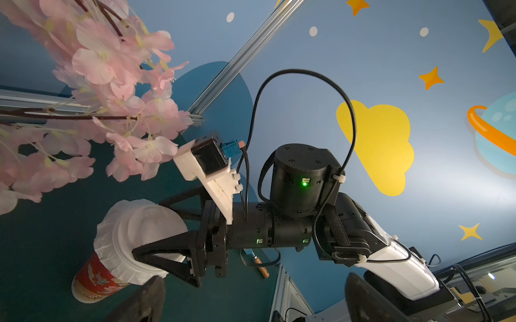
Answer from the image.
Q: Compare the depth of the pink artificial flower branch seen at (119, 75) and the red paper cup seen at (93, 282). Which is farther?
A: the red paper cup
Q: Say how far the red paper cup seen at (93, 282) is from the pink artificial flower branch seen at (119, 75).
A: 10.5 in
